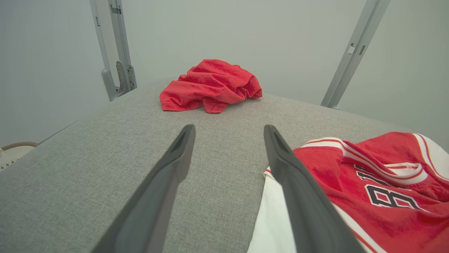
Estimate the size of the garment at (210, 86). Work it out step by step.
Actual span ≈ 20.4 cm
Edge pixels: (167, 86), (260, 86)
Apparent span = 260 − 167 = 93 px
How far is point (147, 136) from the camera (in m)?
0.274
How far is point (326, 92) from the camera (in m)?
0.726
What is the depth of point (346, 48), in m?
0.623
